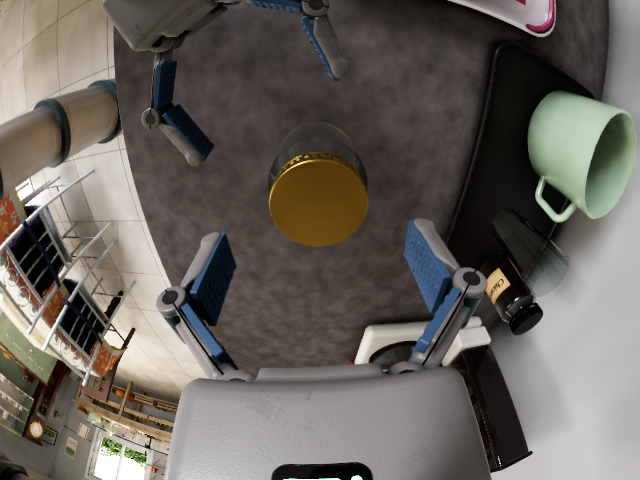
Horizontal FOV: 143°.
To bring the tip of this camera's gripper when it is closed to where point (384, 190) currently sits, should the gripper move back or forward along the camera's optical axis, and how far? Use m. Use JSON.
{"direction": "forward", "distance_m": 0.131}

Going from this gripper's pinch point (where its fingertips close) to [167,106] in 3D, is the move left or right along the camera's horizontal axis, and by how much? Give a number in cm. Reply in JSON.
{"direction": "left", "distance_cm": 10.4}

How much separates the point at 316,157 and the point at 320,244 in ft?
0.206

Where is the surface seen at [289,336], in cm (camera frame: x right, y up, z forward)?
(-5.4, -17.1, 42.9)

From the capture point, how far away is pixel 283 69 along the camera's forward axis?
192mm

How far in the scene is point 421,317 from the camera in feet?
1.347

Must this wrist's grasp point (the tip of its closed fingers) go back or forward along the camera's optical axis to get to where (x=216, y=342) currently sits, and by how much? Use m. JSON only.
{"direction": "back", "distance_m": 0.061}

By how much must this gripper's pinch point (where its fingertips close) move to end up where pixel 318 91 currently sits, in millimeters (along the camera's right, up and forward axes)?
(0, 136, 69)

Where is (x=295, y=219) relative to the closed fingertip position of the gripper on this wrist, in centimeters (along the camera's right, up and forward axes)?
(-1.5, 1.5, 3.2)

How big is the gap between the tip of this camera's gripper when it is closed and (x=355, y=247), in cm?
18.2

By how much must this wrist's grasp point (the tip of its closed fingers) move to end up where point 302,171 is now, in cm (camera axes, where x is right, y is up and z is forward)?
(-0.9, 4.2, 1.2)

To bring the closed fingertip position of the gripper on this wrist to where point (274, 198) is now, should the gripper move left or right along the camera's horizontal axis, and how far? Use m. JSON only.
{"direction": "left", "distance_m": 0.028}

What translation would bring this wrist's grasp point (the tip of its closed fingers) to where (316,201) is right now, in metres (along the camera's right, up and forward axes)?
(-0.001, 0.026, 0.024)

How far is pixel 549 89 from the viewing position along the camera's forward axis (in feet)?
0.581

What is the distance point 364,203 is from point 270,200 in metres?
0.060

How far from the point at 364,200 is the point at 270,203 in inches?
2.37

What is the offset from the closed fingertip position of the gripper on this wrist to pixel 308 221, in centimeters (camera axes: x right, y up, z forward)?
(-0.7, 1.4, 3.3)

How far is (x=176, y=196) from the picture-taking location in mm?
262

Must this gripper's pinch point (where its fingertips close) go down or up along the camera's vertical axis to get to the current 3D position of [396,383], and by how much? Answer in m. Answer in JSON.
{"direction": "down", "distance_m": 0.030}

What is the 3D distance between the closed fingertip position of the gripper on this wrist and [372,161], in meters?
0.148
